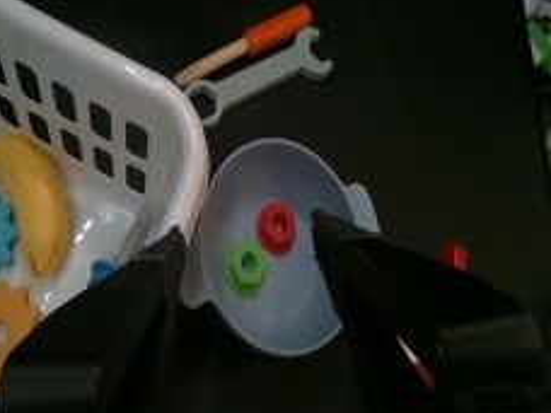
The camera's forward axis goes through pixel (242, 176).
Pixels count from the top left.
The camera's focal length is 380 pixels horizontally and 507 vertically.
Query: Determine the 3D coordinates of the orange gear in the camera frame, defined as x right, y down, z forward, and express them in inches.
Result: (-6.2, 2.7, 9.6)
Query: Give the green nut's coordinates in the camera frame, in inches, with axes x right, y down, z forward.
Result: (0.3, 1.7, 11.0)
